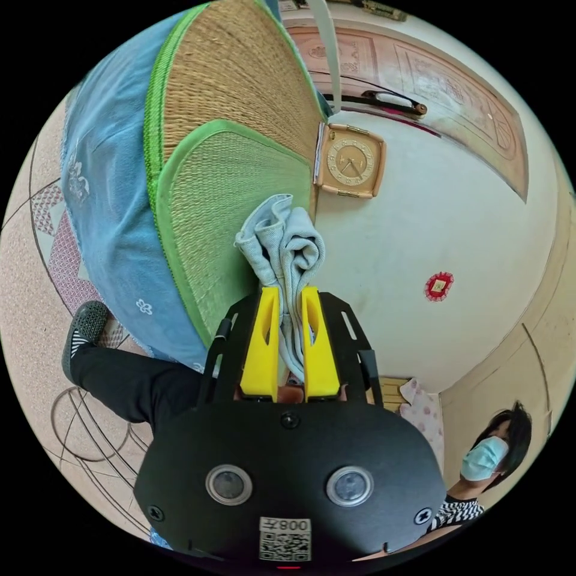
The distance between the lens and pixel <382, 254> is 135.5 cm.
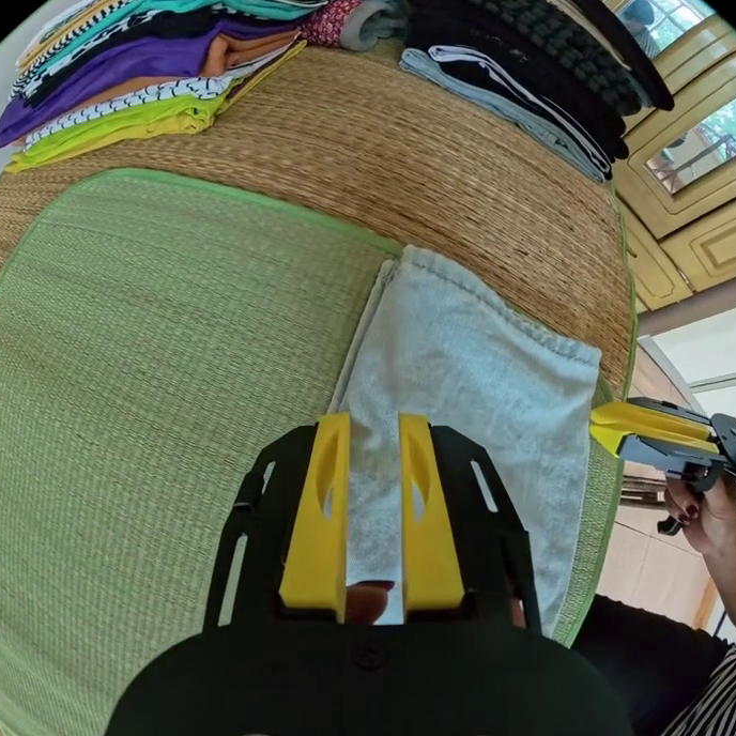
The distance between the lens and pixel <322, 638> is 4.1 cm.
